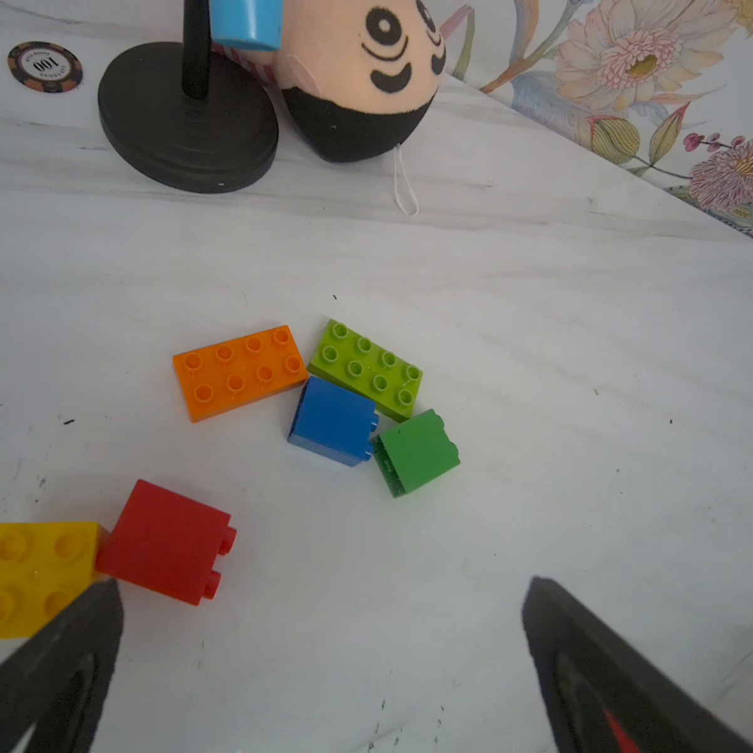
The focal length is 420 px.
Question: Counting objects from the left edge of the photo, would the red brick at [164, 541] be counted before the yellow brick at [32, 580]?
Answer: no

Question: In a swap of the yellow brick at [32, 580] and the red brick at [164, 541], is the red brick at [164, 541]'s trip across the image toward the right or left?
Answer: left

